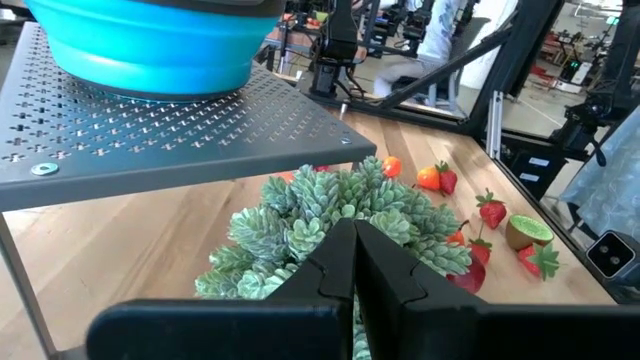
Would getting the brownish-green kiwi seen at (527, 231) to the perforated metal stand seen at (94, 144) involve moving it closer to the camera or farther from the camera? Answer: closer
Keeping the perforated metal stand seen at (94, 144) where it is, which way must the brownish-green kiwi seen at (527, 231) be moved to reach it, right or left? Answer: left
With respect to the picture, does the blue bowl seen at (161, 50) head down or up to reach the perforated metal stand seen at (94, 144)? Answer: down
The brownish-green kiwi seen at (527, 231) stays where it is. Does the blue bowl seen at (161, 50) need to be moved left or right to reach it? Answer: right
Does the blue bowl seen at (161, 50) have to move farther from or closer to the camera to get to the brownish-green kiwi seen at (527, 231)? Answer: farther
Say whether the brownish-green kiwi seen at (527, 231) appears up or down from the perforated metal stand seen at (94, 144) in the image. Answer: down
